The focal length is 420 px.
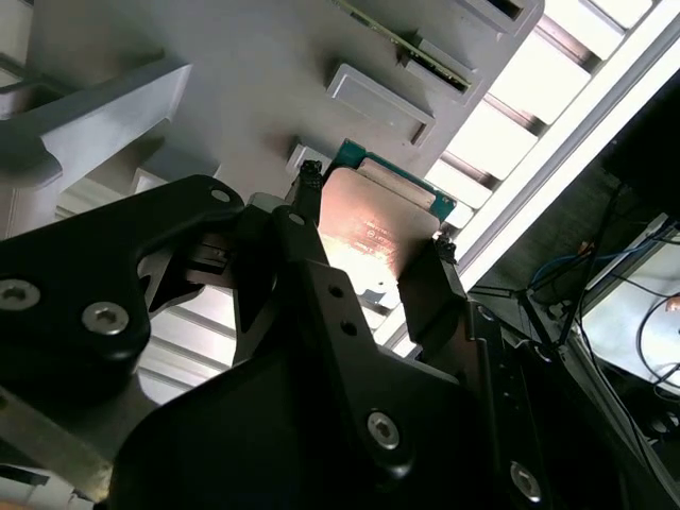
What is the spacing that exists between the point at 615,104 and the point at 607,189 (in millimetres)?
1115

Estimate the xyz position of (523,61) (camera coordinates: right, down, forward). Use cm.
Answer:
(9.7, -10.1, 22.0)

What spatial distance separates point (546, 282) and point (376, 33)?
1.155 m

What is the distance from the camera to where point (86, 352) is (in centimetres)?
5.8

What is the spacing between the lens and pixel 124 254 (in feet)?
0.251

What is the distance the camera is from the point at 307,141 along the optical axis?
23.8 centimetres

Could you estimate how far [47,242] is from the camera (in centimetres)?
7.1

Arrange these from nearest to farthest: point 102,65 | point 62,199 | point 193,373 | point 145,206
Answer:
1. point 145,206
2. point 102,65
3. point 62,199
4. point 193,373

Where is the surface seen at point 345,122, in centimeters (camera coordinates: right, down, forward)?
(0.4, -7.2, 23.2)

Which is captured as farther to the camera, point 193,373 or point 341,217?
point 193,373

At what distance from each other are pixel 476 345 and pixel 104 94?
0.500 ft

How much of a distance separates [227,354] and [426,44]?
10.54 inches

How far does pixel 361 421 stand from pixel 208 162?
0.709 feet

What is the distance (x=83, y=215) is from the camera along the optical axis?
0.263ft

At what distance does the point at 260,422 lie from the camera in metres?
0.063

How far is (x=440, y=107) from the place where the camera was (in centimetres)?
22.6

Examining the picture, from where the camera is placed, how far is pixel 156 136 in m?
0.240

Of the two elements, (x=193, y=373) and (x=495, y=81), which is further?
(x=193, y=373)

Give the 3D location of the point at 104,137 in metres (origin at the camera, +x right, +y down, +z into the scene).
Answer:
(-0.089, -0.044, 0.159)

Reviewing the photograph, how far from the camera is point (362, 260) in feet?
0.513

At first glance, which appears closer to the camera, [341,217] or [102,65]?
[341,217]

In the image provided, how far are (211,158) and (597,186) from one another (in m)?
1.222

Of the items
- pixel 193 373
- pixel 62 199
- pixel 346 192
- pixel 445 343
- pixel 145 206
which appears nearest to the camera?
pixel 145 206
